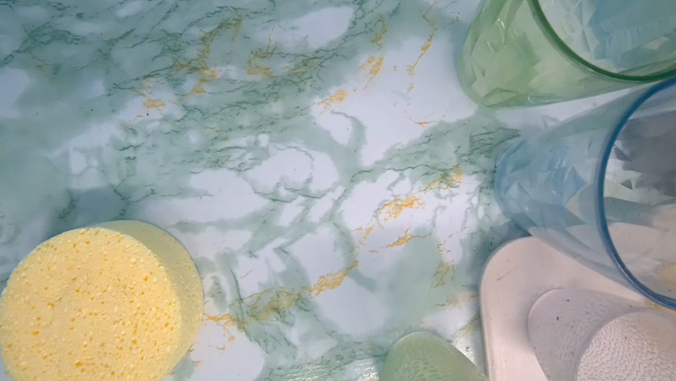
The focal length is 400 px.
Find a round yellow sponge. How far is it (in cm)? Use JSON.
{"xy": [100, 302], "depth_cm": 23.1}
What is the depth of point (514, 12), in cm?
15.7
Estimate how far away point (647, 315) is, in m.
0.207
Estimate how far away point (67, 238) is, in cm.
22.9
